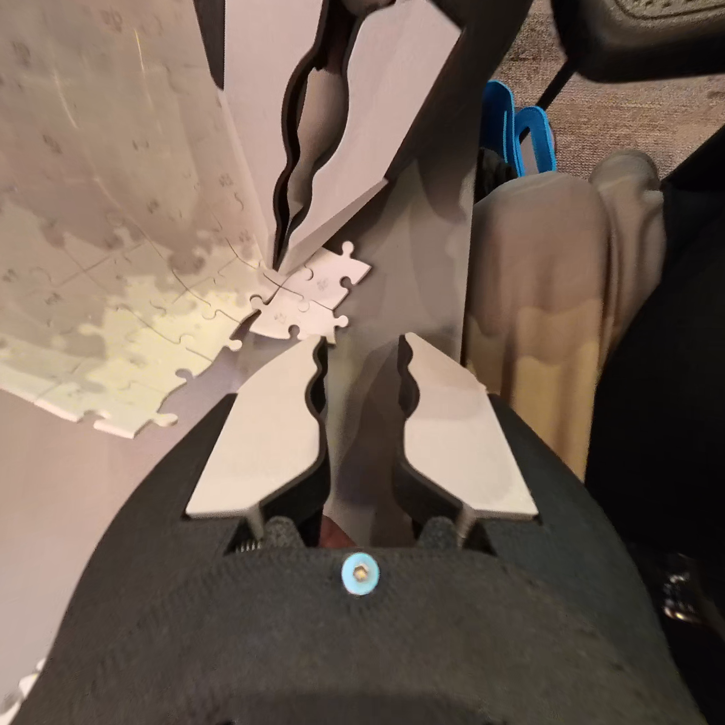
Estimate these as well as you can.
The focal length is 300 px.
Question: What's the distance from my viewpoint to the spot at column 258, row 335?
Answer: Around 14.9 centimeters.

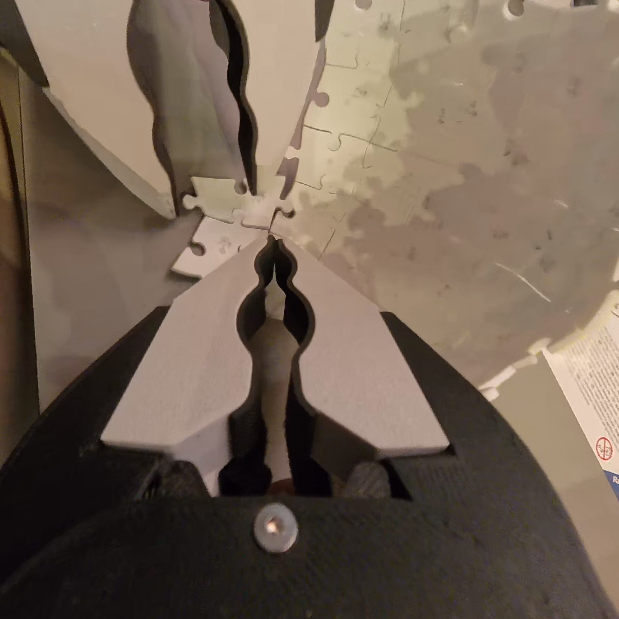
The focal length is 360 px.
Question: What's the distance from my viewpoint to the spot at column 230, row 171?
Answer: Around 15.0 centimeters.

